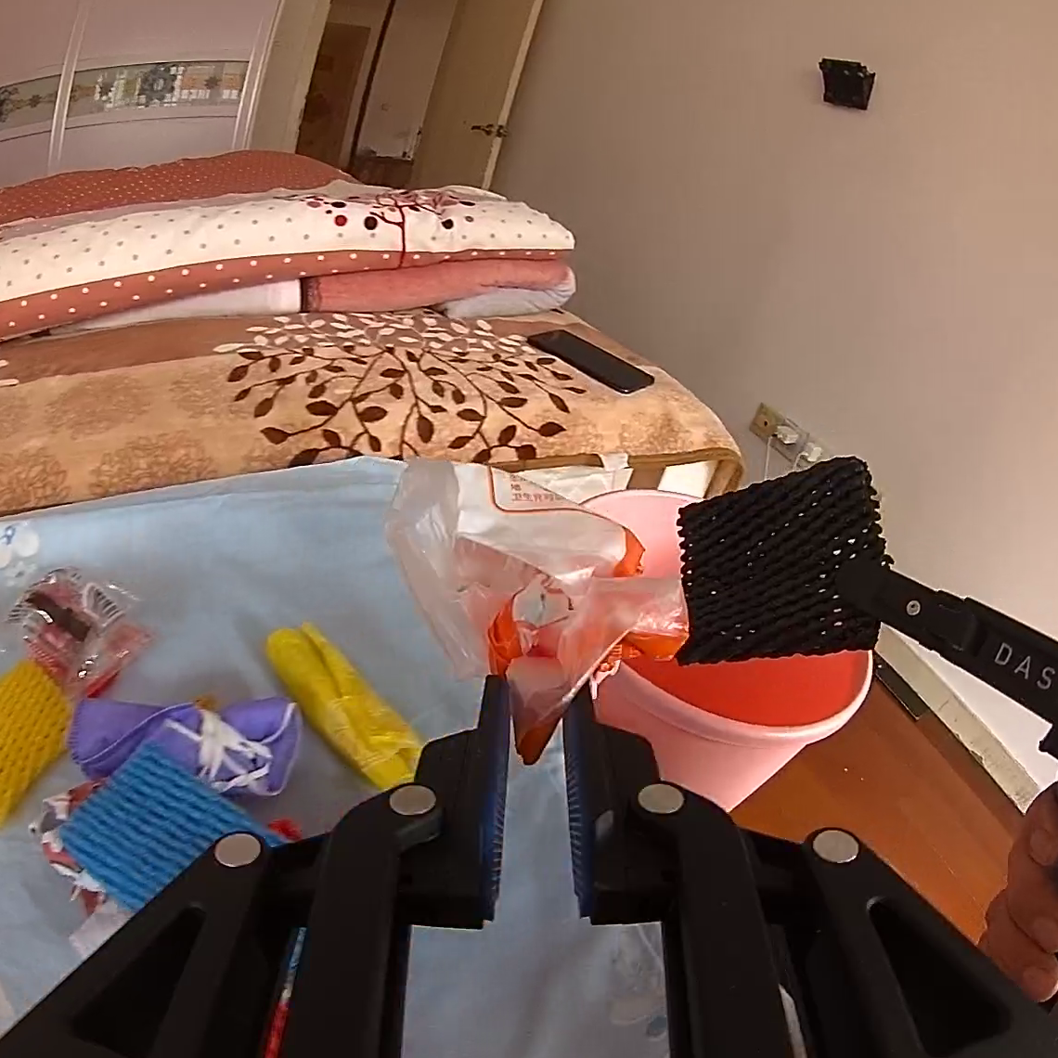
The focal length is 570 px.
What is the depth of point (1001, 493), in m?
0.94
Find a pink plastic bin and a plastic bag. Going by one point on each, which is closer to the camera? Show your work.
Pink plastic bin: pixel (720, 728), depth ≈ 25.1 cm
Plastic bag: pixel (530, 587), depth ≈ 12.2 cm
Compare the depths: 12.2 < 25.1
Answer: plastic bag
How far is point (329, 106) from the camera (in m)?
2.46
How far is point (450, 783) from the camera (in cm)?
8.5
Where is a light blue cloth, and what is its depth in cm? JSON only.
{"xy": [535, 1026], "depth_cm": 15.2}
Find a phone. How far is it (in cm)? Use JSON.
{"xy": [561, 343], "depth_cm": 67.8}
